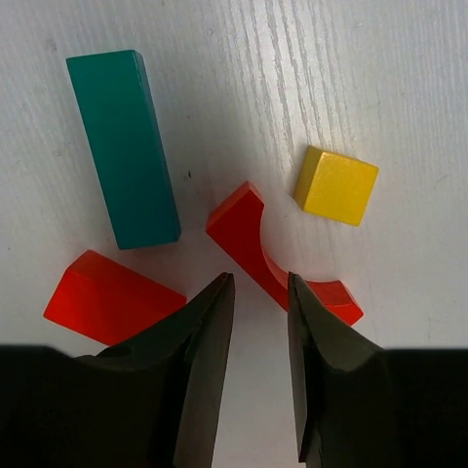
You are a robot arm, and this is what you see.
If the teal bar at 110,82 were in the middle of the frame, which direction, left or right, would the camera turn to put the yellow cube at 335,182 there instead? Right
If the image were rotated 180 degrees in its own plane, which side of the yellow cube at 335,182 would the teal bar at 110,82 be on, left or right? Right
